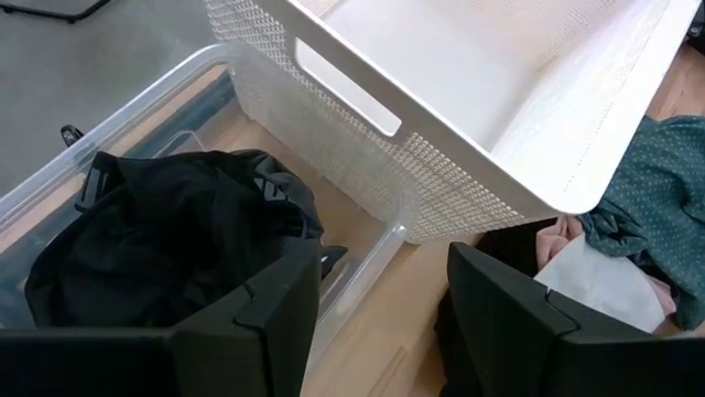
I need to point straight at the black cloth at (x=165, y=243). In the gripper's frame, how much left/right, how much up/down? 0.11 metres left, 0.03 metres down
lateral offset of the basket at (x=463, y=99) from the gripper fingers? 0.13 metres right
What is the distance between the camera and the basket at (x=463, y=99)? about 0.46 metres
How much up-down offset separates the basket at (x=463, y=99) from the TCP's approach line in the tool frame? 0.02 metres up
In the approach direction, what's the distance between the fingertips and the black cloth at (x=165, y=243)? about 0.08 metres
